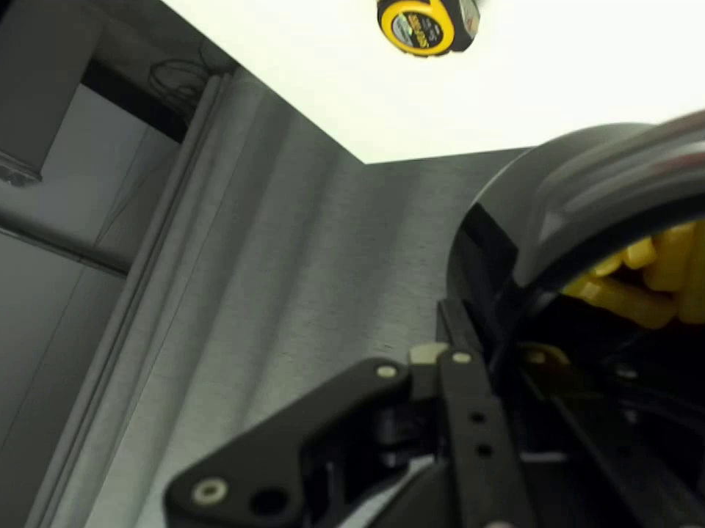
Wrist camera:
1. Work out how far the point at (468, 421) is from the camera's viewpoint. Write numbers in words.
Ten centimetres
2. Work out how far the point at (441, 402) is from the camera's viewpoint. Write numbers in words.
Ten centimetres
3. Work out how far the point at (288, 205) is from the camera's viewpoint. Write numbers in words.
Two hundred centimetres
4. Work out how far the point at (324, 405) is from the camera's viewpoint. Write numbers in words.
Eleven centimetres
5. Work out how far the point at (258, 181) is from the camera's viewpoint. Write numbers in words.
Two hundred twenty-nine centimetres
6. Work out how far the point at (123, 267) is from the camera's viewpoint. Write numbers in words.
Three hundred sixty-six centimetres
7. Please estimate how far the point at (123, 267) lies from the point at (288, 205). Write numbers in words.
Two hundred thirteen centimetres
8. What is the distance between the camera and the point at (360, 268)? Write numbers in words.
One hundred fifty-five centimetres
